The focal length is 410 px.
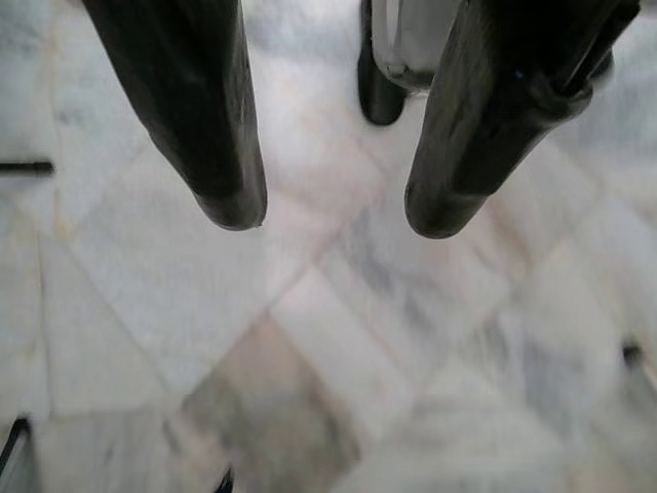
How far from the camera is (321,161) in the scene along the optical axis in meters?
0.62

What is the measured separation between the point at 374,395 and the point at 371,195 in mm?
334

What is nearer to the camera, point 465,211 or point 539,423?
point 465,211

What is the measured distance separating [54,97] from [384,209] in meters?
0.53

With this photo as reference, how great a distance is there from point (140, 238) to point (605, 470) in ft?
3.01

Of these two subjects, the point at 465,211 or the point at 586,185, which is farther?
the point at 586,185

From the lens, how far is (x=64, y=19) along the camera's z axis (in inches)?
23.13

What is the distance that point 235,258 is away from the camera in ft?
2.14

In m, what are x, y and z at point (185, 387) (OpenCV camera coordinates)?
(-0.246, 0.231, 0.693)

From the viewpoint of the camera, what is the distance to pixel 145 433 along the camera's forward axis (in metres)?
0.71

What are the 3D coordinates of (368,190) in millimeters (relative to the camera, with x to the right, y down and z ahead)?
(60, -96, 627)

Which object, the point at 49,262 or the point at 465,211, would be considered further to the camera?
the point at 49,262

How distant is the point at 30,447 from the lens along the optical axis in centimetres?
73.8

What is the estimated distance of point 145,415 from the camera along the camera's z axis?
2.317ft

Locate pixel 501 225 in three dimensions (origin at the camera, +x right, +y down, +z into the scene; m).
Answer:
(0.270, -0.043, 0.634)

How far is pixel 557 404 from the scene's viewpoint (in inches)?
26.96

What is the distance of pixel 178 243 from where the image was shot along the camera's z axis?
25.64 inches

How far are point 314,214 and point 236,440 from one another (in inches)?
16.45

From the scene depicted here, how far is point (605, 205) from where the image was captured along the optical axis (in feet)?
2.04

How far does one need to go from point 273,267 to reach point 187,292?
5.86 inches

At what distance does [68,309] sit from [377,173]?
556 millimetres
